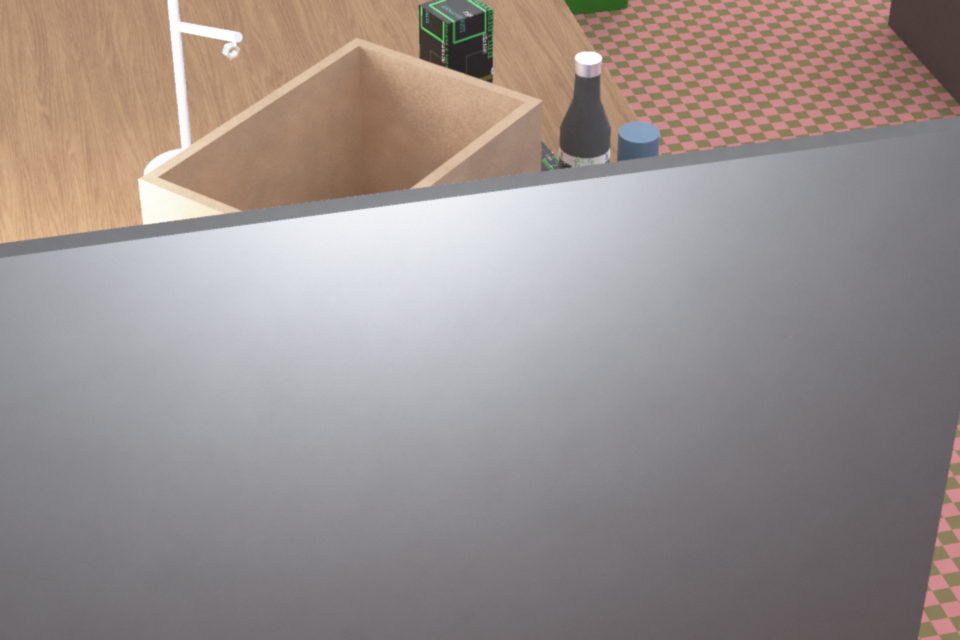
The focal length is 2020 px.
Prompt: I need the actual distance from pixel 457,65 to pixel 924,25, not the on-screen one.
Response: roughly 210 cm

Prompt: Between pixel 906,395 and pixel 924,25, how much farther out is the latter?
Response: roughly 250 cm

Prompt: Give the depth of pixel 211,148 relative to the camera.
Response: roughly 219 cm

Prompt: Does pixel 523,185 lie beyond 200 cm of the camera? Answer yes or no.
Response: no

